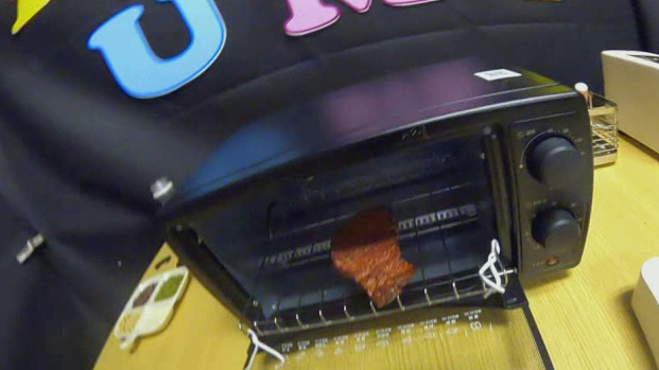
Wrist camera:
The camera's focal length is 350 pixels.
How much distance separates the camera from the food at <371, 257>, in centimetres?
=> 26.2 cm, roughly.
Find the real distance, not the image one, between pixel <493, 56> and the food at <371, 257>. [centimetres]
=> It's about 62.5 cm.
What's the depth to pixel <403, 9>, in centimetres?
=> 61.5 cm or so.
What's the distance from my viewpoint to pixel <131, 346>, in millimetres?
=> Approximately 459 mm.
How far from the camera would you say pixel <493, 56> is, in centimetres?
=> Maybe 64.1 cm.
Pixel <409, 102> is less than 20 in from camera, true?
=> Yes.
